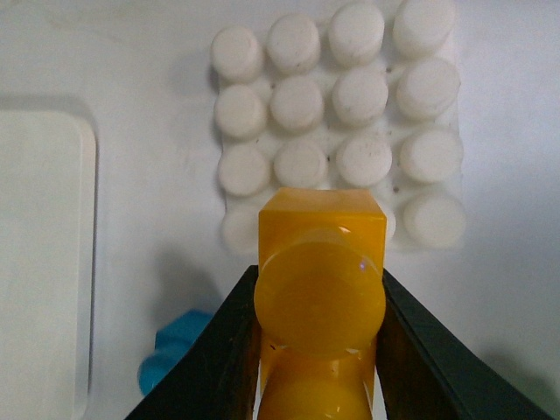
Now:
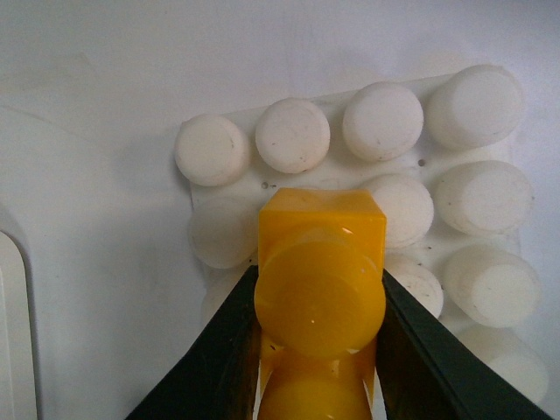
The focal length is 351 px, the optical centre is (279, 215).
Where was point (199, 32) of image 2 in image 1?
out of view
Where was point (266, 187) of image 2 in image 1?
[273, 83]
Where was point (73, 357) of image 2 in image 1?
[120, 223]
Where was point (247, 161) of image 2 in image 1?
[260, 61]
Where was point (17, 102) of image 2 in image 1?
[102, 28]
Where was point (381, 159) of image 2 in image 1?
[353, 54]
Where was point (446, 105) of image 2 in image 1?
[400, 14]
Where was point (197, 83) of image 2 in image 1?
[231, 13]
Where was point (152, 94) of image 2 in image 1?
[198, 21]
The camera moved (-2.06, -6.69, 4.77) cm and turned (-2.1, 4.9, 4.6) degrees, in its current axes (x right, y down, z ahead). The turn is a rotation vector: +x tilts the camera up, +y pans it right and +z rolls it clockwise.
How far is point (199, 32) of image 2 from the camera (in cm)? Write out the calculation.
Match in image 1: out of view, so can't triangulate
Depth ≈ 14.8 cm
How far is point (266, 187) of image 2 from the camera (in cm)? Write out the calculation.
Match in image 1: (273, 83)
Lens distortion: small
Corrected for the turn = (273, 83) rotated by (2.1, -4.9, -4.6) degrees = (231, 69)
Parallax in y = 69 - 187 = -118 px
Pixels from centre = 69 - 215 = -146 px
Depth = (focal length × move down - pixels from centre × move ahead) / parallax = (351 × (-6.69) - (-146) × 4.77) / (-118) = (-2348.19 - (-696.42)) / (-118) = -1651.77 / (-118) = 14.0 cm
